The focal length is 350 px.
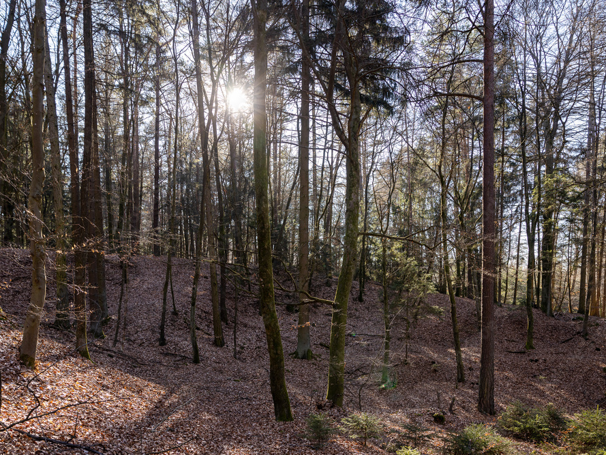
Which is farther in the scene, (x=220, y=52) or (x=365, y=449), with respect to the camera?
(x=220, y=52)

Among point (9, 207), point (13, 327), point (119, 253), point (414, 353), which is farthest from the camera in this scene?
point (9, 207)

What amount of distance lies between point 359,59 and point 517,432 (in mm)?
9236

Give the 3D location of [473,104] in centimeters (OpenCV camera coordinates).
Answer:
(754, -546, 1560)

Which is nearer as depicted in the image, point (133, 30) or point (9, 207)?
point (133, 30)

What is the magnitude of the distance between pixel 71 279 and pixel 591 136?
22.9 metres

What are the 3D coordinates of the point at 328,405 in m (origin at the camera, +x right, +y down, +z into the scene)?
(0.62, 4.27, 8.43)

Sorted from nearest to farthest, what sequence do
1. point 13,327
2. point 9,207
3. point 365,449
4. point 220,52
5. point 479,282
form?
point 365,449
point 13,327
point 220,52
point 9,207
point 479,282

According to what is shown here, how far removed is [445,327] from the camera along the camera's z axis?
62.7ft

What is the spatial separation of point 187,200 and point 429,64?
23.3 m

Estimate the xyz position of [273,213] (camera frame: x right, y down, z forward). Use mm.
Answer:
(-1711, -811, 19957)

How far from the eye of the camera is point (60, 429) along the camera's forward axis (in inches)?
189

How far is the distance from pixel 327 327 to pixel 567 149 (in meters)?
14.8

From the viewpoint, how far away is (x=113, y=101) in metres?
15.4

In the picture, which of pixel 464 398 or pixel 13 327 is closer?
pixel 13 327

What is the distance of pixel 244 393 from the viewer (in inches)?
373

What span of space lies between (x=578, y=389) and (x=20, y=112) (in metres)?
21.2

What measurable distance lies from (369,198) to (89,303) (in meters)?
19.4

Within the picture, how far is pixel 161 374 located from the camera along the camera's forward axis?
32.5ft

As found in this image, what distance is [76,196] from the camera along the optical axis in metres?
10.4

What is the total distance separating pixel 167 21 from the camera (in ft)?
39.8

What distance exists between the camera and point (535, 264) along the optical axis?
16.6 meters

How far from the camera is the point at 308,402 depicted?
9102mm
